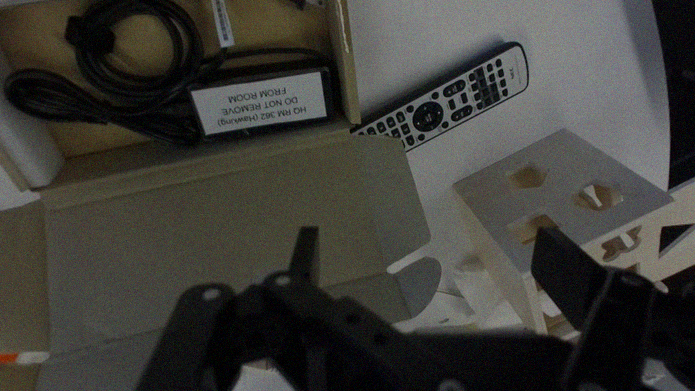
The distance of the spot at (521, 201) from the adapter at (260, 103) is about 27.0 centimeters.
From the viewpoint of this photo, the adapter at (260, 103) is 31.6 centimeters away.
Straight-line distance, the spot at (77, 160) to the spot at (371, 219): 25.4 centimeters.
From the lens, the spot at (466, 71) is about 36.0 centimeters away.
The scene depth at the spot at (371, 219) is 30.9 centimeters.
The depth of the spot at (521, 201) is 40.2 centimeters.
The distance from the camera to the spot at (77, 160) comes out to 33.8 centimeters.
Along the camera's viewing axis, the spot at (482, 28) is 36.0 centimeters out.
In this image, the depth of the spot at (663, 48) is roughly 41.4 centimeters.
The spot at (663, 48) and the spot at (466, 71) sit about 23.1 centimeters from each other.
